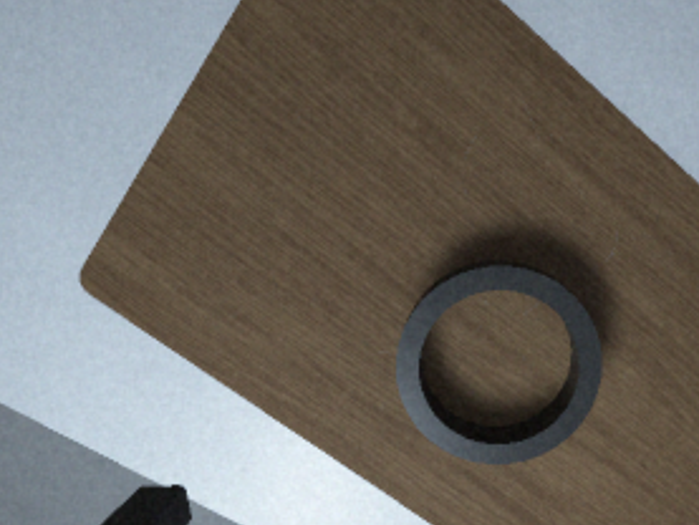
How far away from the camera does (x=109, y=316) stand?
33.6 cm

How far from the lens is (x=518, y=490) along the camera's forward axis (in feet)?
1.013

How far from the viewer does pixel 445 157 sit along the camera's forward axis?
297 millimetres

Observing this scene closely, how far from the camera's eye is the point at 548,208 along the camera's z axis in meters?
0.290

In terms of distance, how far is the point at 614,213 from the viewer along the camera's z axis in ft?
0.935

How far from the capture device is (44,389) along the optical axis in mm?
348

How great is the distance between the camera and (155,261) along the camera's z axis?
32.8 centimetres

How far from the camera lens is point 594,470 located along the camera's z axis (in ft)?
0.984
